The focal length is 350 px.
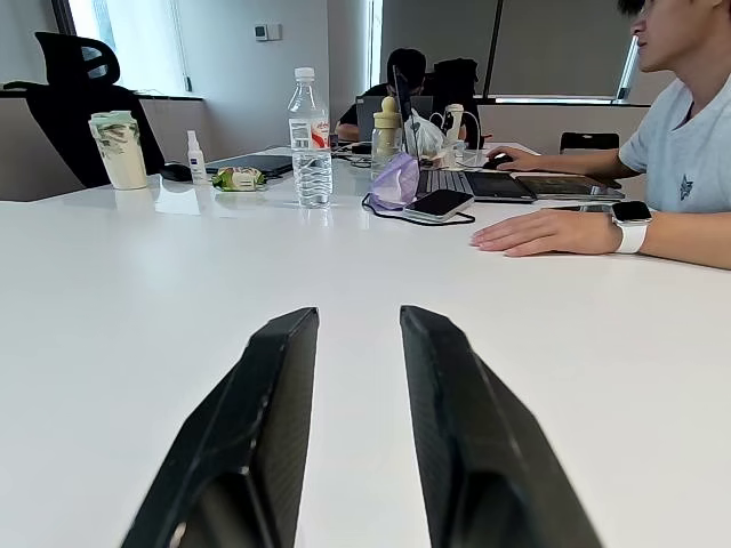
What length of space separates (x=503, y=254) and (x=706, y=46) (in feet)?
1.616

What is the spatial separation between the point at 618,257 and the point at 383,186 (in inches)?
14.15

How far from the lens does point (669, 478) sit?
0.177 meters

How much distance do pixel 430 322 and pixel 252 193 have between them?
0.720 m

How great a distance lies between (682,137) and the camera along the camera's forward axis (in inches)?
22.82

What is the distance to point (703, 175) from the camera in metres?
0.532

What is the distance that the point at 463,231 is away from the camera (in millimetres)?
523

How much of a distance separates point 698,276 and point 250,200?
678mm

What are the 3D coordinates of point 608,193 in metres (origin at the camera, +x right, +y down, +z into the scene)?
(0.538, -0.220, 0.766)

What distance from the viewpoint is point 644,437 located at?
0.200 meters

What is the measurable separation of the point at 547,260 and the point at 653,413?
24.3 cm

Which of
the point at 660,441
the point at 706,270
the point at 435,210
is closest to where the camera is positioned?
the point at 660,441

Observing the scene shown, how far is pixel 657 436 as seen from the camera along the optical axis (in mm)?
201

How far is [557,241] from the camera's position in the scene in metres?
0.431

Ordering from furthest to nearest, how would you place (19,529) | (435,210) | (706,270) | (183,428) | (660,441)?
(435,210) > (706,270) > (660,441) > (19,529) > (183,428)

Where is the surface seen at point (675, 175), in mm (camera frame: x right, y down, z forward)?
(542, -205, 599)

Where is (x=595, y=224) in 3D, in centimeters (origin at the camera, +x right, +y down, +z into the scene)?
(28.7, -8.6, 43.1)

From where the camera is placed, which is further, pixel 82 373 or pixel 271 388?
pixel 82 373

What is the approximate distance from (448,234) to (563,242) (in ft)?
0.489

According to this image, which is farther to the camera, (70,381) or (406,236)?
(406,236)

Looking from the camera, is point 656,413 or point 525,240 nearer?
point 656,413

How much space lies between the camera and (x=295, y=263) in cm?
40.9

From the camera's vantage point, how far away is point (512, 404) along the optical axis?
0.063 metres
